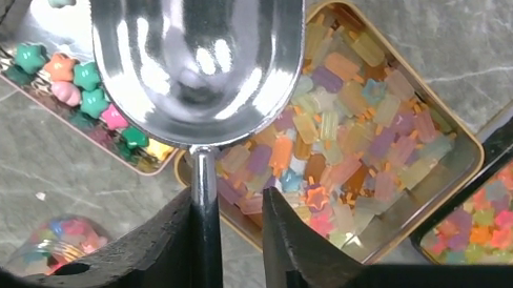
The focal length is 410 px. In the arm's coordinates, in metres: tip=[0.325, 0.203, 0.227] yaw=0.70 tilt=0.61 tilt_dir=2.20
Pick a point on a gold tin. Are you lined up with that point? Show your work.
Gold tin: at (364, 142)
Going straight down, the gripper lands at: (229, 101)
Gap right in the picture ≈ 0.115 m
Gap up in the picture ≈ -0.033 m
Picture right, in the arm's axes = (cos(yaw), sin(yaw)) = (cos(0.70), sin(0.70)) = (0.765, 0.644)
Picture up, in the arm's axes = (-sin(yaw), cos(yaw)) = (-0.644, 0.765)
Move = gap right × picture right + gap up × picture up = 0.115 × (0.765, 0.644) + (-0.033) × (-0.644, 0.765) = (0.109, 0.049) m
New position = tip + move = (0.325, 0.203) + (0.109, 0.049) = (0.434, 0.252) m
Length of the move = √(0.109² + 0.049²) = 0.120 m
Lined up (within 0.02 m)? 0.120 ≥ 0.02, so no
